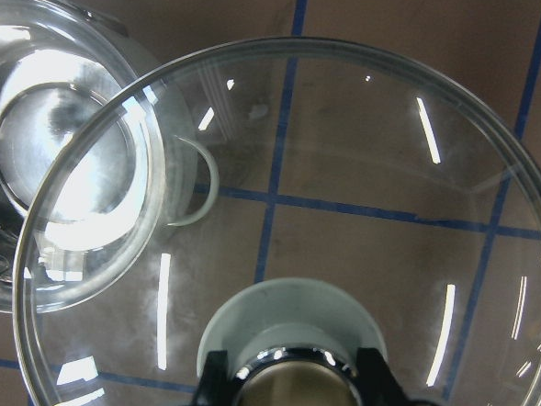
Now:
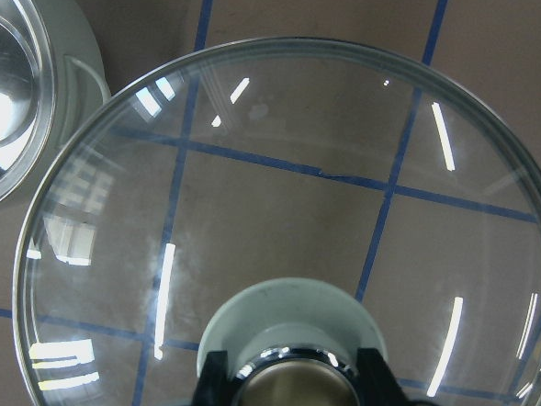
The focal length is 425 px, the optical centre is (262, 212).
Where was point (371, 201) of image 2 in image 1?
[471, 244]
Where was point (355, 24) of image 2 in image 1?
[448, 64]
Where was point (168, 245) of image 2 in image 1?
hidden
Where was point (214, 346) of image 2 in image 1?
moved
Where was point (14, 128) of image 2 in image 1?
[111, 199]
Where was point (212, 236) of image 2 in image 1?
hidden
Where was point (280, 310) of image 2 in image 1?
moved
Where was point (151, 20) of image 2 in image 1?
hidden
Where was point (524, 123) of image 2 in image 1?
out of view
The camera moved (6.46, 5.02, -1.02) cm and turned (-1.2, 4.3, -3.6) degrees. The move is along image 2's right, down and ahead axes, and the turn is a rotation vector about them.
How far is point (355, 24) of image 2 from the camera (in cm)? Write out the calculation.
In image 1: (448, 64)
Lens distortion: small
Without the rotation = (448, 64) rotated by (1.2, -4.3, 3.6) degrees = (421, 69)
Shift in x = 421 - 355 = 66 px
Pixels from centre = 421 - 262 = 159 px
Depth = (focal length · move right - pixels from centre · move ahead) / shift = (425 · 6.46 - 159 · (-1.02)) / 66 = (2745.5 - (-162.18)) / 66 = 2907.68 / 66 = 44.1 cm
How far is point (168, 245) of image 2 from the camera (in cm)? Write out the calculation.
In image 1: hidden, so can't triangulate
Depth by eye ≈ 38.6 cm
